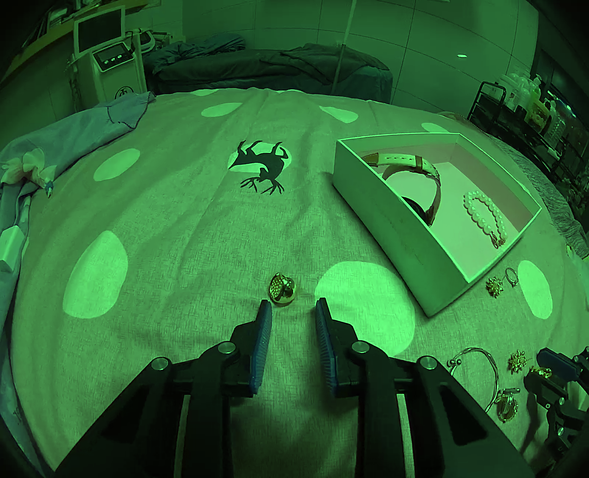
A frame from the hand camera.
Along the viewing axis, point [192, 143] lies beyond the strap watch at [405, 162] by 0.09 metres.
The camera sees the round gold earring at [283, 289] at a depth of 0.13 metres.
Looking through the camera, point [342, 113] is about 0.32 metres away.
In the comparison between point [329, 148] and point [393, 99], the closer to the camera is point [329, 148].
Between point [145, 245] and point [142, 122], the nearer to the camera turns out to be point [145, 245].
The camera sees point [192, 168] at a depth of 0.20 metres.
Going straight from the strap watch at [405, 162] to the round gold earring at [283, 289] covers 0.12 metres.
